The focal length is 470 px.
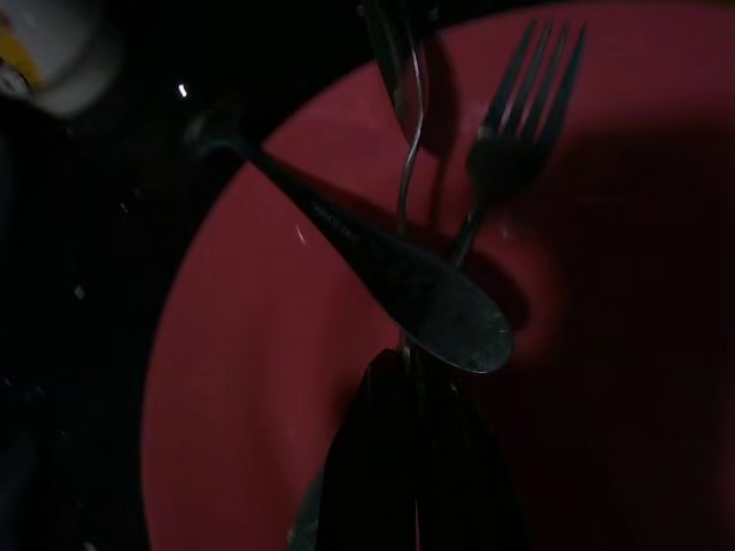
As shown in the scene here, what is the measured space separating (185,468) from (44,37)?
208 millimetres

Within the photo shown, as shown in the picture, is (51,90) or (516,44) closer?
(516,44)

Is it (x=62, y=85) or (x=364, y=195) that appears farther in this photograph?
(x=62, y=85)

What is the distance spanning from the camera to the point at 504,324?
0.310ft

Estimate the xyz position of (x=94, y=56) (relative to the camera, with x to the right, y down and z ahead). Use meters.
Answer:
(-0.141, -0.110, 0.235)

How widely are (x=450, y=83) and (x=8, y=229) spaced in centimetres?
23.1

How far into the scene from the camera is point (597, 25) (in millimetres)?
117

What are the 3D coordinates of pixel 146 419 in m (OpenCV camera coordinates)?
(-0.069, 0.045, 0.142)

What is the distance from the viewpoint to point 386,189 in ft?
0.471

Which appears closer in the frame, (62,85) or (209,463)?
(209,463)

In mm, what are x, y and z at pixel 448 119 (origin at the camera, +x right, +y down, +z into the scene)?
(20, -40, 122)

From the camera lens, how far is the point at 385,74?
11.9 cm

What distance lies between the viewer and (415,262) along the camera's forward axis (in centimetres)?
10.1

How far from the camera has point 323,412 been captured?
0.466 ft

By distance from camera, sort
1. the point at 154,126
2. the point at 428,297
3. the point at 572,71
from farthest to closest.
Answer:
the point at 154,126, the point at 572,71, the point at 428,297

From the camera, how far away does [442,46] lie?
118mm

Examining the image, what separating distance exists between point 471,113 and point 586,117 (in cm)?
3.2

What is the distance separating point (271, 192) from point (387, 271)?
0.059 metres

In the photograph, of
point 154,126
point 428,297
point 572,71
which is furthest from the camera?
point 154,126

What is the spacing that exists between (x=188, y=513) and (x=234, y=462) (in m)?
0.018

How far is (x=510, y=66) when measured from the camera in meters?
0.122

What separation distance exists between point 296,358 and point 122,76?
0.204 m

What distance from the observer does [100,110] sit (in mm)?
247
